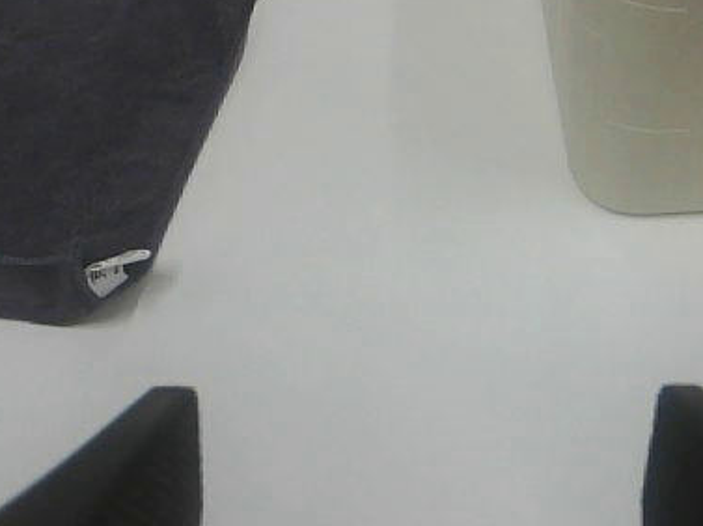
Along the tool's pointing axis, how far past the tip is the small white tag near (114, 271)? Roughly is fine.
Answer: 0.30 metres
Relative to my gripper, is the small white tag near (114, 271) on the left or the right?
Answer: left
